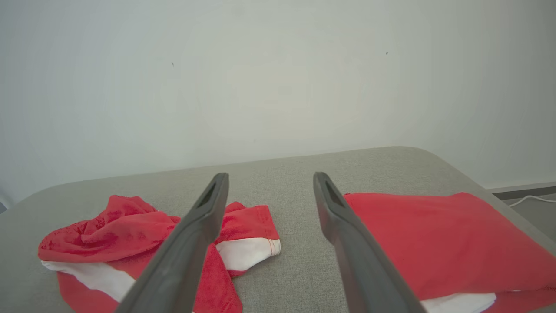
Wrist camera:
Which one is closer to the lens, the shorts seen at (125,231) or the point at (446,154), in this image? shorts seen at (125,231)
